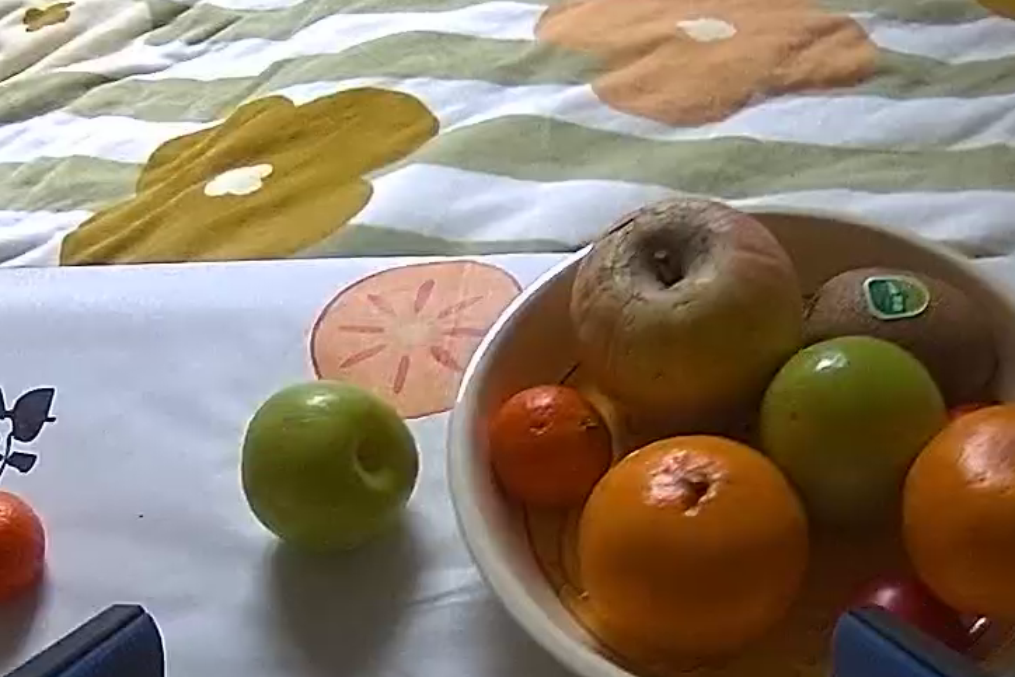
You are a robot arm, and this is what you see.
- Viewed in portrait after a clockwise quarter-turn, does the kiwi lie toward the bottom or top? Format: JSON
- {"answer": "bottom"}
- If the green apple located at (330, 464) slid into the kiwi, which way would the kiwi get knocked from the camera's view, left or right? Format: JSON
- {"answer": "right"}
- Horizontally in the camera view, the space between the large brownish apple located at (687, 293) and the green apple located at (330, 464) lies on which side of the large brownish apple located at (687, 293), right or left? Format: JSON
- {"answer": "left"}
